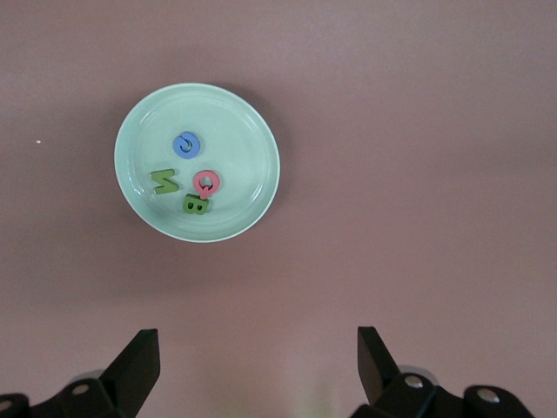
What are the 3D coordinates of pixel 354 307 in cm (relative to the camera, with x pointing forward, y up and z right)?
(53.0, -15.4, 11.7)

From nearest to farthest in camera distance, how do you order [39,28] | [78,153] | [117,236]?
[39,28] → [78,153] → [117,236]

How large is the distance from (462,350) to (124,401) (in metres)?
0.61

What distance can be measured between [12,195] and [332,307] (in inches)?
18.64

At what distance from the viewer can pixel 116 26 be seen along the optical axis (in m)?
0.37

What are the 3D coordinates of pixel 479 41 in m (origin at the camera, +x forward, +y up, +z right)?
(0.396, 0.200, 0.236)

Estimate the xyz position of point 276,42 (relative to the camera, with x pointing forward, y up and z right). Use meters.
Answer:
(0.385, 0.193, -0.005)

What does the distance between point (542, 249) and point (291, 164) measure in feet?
1.34

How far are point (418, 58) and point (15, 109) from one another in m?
0.48

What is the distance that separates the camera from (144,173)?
429 mm

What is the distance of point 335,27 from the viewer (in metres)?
0.38

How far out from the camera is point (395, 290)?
52.2 centimetres

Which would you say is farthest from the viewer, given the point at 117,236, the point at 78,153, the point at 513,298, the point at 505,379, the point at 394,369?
the point at 505,379

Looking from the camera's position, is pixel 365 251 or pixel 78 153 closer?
pixel 78 153

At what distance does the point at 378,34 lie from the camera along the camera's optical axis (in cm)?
38.8

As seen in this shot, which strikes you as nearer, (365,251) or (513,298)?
(365,251)

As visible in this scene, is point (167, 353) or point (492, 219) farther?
point (167, 353)

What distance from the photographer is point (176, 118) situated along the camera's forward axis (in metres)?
0.41

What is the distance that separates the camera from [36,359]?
0.54m

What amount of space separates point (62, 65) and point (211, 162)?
200mm

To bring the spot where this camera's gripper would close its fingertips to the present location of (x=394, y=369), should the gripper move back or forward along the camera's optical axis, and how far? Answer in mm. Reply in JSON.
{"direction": "back", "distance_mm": 49}

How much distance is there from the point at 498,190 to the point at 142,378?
50.1 centimetres

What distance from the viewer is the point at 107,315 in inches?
20.19

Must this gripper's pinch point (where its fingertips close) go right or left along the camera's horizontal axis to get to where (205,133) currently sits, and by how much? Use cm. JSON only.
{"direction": "left", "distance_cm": 8.2}

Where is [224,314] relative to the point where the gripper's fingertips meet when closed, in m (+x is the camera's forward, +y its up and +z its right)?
(0.359, -0.103, -0.075)

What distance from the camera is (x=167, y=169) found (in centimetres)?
42.9

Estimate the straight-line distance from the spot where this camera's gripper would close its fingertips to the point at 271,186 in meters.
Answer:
0.28
